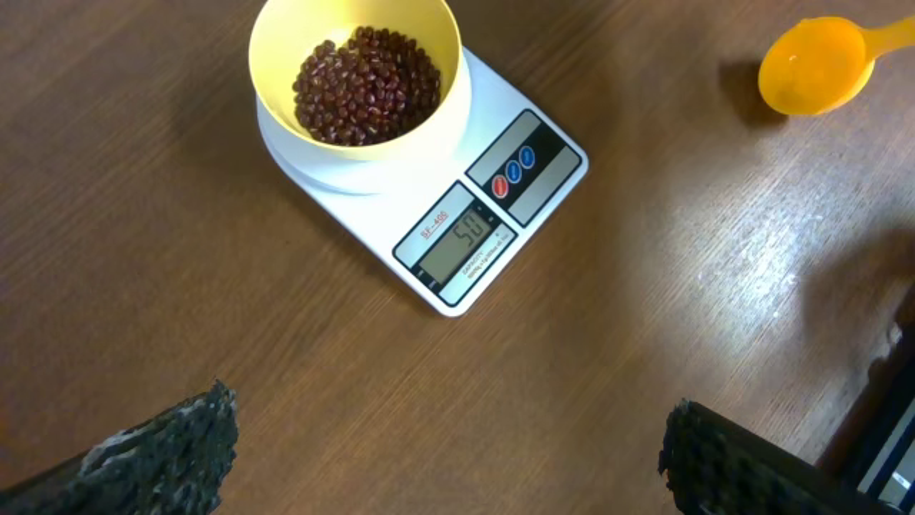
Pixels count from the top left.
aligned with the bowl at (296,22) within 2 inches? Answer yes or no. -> no
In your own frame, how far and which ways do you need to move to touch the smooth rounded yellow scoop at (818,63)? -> right by 9.8 inches; up by 2.1 inches; forward by 10.8 inches
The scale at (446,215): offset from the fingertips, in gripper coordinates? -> left by 0.3 inches; down by 1.5 inches; forward by 8.7 inches
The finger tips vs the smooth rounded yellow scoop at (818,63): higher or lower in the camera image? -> lower
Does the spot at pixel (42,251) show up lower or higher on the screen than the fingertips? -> higher
